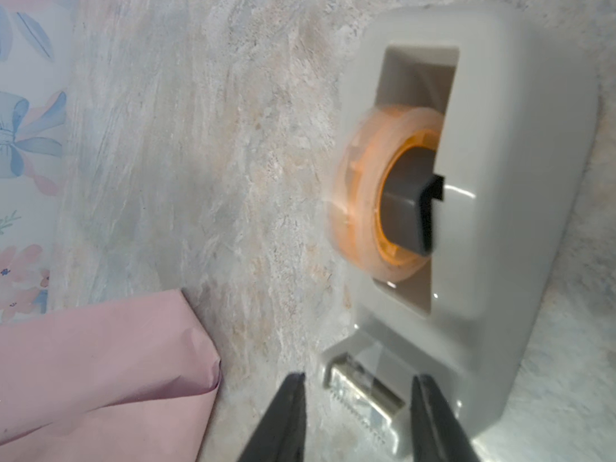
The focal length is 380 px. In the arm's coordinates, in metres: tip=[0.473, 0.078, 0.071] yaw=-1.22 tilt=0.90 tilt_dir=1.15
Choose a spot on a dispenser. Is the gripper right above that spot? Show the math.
Dispenser: pixel (506, 192)
Where the gripper would land: (405, 370)
Offset right in the picture ~ 0.036 m
Offset up in the picture ~ 0.045 m
Picture right, in the arm's axes = (cos(yaw), sin(yaw)) = (cos(-1.22), sin(-1.22)) = (0.344, -0.939)
Picture up, in the arm's axes = (-sin(yaw), cos(yaw)) = (0.939, 0.344)
Move = offset right * picture right + offset up * picture up = 0.036 * (0.344, -0.939) + 0.045 * (0.939, 0.344) = (0.055, -0.018) m
Target = tip + move = (0.473, 0.078) + (0.055, -0.018) = (0.528, 0.060) m
Distance to move = sqrt(0.055**2 + (-0.018)**2) = 0.058 m
Lined up (within 0.02 m)? 0.058 >= 0.02, so no
